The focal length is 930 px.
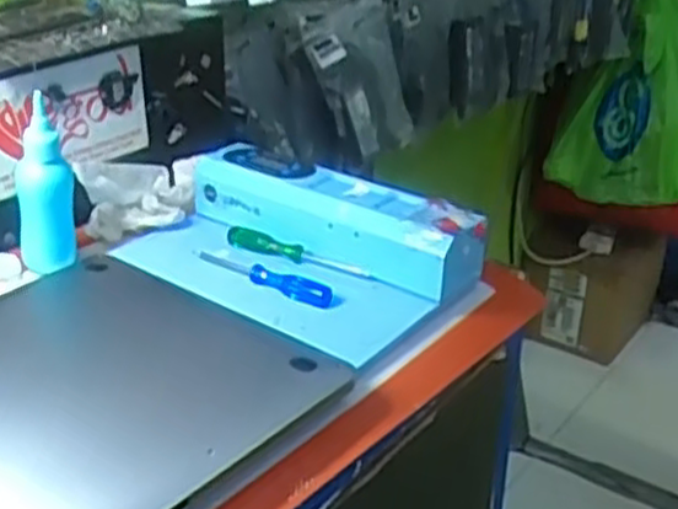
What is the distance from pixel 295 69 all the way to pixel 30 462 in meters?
0.491

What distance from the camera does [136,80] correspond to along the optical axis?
0.663 metres

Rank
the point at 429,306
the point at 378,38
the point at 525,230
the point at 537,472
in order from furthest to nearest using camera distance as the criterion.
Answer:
the point at 525,230, the point at 537,472, the point at 378,38, the point at 429,306

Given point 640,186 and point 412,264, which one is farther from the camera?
point 640,186

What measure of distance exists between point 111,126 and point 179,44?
80mm

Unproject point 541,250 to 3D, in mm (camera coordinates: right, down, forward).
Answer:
(442, -9, 2046)

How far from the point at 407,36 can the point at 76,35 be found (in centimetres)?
53.9

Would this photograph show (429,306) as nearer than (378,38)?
Yes

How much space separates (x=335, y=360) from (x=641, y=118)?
136.0 cm

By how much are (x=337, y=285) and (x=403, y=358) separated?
8.2 cm

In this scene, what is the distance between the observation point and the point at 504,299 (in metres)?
0.608

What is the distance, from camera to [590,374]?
6.213 ft

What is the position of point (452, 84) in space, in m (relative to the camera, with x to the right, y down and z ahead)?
(0.145, -0.218, 1.192)

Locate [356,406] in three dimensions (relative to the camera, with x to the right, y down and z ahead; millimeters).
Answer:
(9, 79, 483)

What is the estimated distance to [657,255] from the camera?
2.105m

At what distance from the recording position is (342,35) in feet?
3.036

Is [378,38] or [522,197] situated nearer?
[378,38]

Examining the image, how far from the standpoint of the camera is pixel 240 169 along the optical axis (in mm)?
650

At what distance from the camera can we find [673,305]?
2213 mm

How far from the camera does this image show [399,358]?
0.525 meters

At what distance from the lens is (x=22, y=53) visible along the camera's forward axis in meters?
0.587

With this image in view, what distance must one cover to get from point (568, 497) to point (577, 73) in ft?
2.358

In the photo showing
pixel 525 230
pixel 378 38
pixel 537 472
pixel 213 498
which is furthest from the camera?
pixel 525 230
